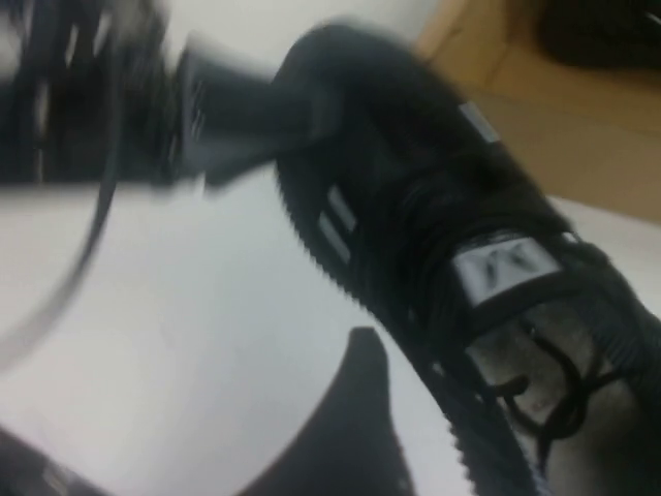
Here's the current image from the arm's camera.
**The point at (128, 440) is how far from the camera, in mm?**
532 millimetres

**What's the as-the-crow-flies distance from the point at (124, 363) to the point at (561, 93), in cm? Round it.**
44 centimetres

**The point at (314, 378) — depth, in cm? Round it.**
50 centimetres

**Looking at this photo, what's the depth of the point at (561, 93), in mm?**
508 millimetres

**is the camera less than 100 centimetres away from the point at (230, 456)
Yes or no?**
yes

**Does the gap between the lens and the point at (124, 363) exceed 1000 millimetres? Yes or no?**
no

